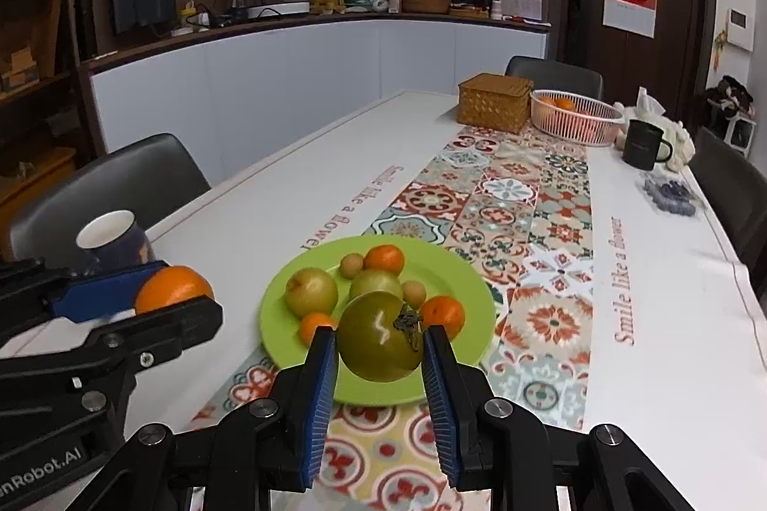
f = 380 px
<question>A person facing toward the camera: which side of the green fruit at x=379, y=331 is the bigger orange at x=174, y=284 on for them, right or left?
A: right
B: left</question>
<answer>A</answer>
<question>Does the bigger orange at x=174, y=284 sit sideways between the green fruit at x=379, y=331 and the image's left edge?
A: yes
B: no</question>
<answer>A</answer>
